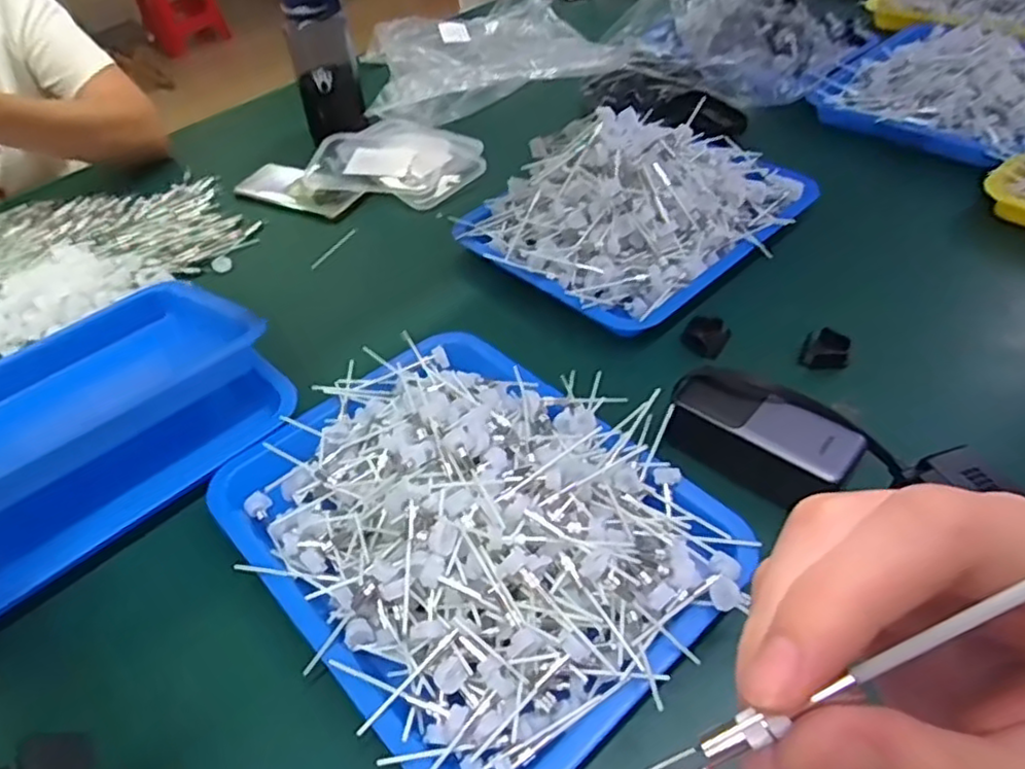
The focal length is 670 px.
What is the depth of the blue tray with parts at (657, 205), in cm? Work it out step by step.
Edge pixels: (457, 237), (815, 186)
Actual size ≈ 36.7 cm
Size in the image = √((815 − 457)² + (237 − 186)²) = 362 px
Depth = focal length × actual size / size in the image = 670 × 36.7 / 362 = 67.9 cm
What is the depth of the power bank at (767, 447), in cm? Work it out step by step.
Edge pixels: (672, 393), (846, 480)
Actual size ≈ 14.6 cm
Size in the image = √((846 − 672)² + (480 − 393)²) = 195 px
Depth = focal length × actual size / size in the image = 670 × 14.6 / 195 = 50.2 cm
